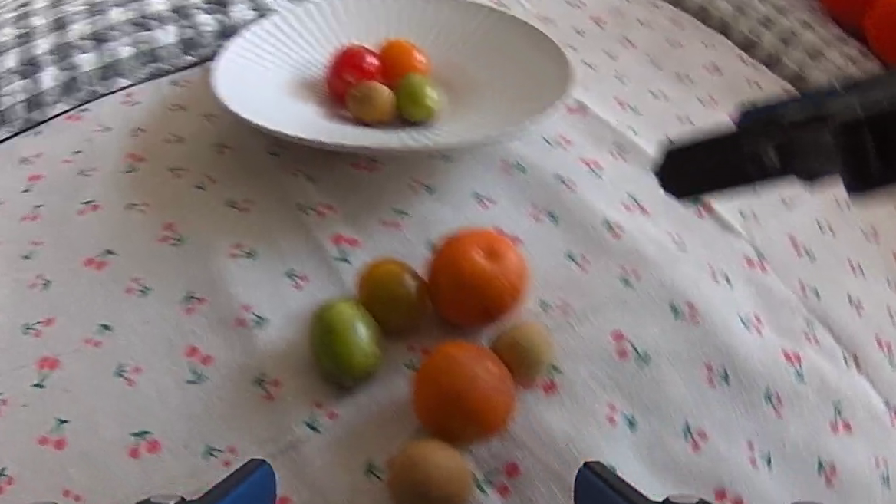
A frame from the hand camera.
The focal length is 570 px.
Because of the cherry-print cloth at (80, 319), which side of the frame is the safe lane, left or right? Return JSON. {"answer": "right"}
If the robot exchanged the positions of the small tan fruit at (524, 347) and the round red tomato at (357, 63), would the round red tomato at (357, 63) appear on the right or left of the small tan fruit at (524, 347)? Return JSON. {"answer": "right"}
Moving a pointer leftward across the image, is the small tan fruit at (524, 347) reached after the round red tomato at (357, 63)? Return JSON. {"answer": "no"}
